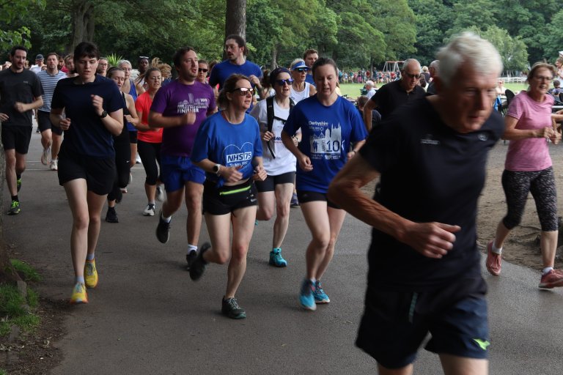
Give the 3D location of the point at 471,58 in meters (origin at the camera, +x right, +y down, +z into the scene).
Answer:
(0.75, -0.51, 3.02)

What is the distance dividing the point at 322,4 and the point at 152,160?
2376 inches

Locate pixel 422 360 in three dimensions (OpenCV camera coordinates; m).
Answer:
(0.97, 1.19, 5.24)

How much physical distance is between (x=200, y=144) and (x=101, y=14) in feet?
95.6

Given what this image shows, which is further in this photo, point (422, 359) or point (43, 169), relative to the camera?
point (43, 169)

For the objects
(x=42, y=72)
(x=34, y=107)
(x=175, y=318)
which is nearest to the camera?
(x=175, y=318)

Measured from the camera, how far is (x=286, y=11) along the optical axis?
56.8m

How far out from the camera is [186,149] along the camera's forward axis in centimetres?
764

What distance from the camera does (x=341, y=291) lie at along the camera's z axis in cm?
700

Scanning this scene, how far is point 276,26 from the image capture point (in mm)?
50031

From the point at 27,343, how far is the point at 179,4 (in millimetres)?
30052

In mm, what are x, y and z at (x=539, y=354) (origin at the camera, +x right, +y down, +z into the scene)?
(1817, 1181, 5375)

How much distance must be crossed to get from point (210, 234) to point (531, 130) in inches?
121

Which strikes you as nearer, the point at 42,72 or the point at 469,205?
the point at 469,205

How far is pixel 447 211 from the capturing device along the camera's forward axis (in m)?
3.18

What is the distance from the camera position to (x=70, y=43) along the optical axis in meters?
37.6

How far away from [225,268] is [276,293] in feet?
3.51

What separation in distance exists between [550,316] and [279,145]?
3075 millimetres

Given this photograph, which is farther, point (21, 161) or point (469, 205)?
point (21, 161)

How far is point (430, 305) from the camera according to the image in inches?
127

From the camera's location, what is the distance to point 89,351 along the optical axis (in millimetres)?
5352

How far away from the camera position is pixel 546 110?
23.3 ft

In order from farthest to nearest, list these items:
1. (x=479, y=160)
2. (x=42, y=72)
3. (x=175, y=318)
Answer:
(x=42, y=72), (x=175, y=318), (x=479, y=160)
